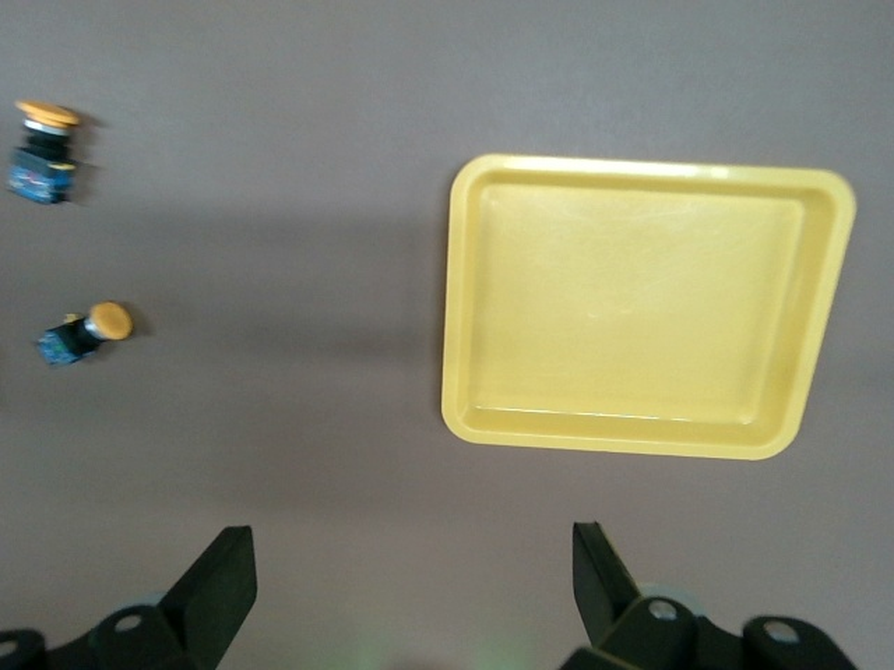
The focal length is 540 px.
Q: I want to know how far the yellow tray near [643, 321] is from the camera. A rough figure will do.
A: 0.50 metres.
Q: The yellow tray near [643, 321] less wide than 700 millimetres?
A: yep
